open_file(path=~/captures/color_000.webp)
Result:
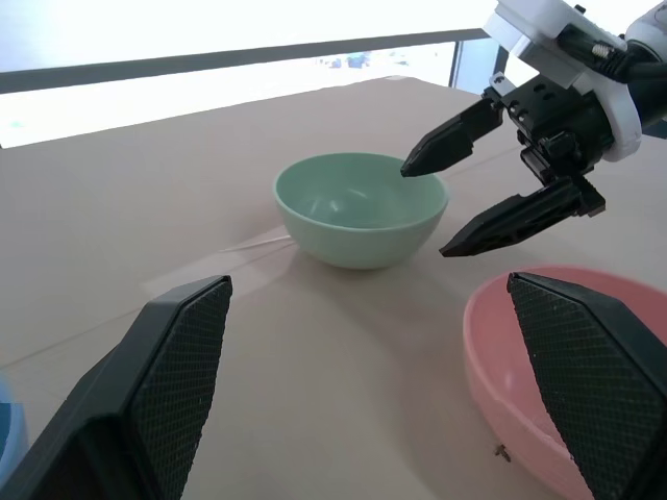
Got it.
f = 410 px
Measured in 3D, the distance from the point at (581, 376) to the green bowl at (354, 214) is 0.321 meters.
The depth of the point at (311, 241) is 0.303 meters.
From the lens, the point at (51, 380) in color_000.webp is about 0.241 meters away.
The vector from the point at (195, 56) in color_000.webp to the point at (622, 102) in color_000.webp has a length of 0.788 meters.
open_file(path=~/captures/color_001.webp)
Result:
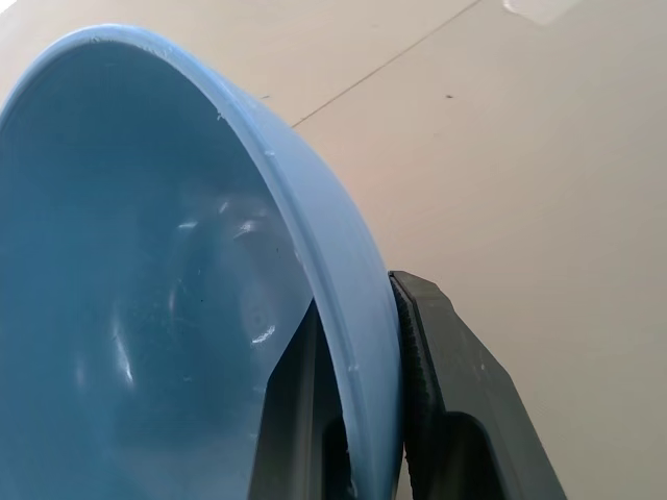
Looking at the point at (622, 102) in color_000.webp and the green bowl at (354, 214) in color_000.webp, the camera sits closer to the point at (622, 102) in color_000.webp.
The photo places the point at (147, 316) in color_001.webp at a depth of 0.147 meters.
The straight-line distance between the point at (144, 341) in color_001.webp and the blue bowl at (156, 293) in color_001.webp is 0.019 meters.
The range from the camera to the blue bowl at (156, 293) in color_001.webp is 0.146 meters.
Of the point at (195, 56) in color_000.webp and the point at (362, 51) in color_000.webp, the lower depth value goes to the point at (195, 56) in color_000.webp.
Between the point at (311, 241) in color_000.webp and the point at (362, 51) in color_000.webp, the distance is 0.846 meters.
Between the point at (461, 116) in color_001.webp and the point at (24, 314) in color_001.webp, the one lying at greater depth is the point at (461, 116) in color_001.webp.
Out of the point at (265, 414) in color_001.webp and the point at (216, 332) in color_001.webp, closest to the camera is the point at (265, 414) in color_001.webp.
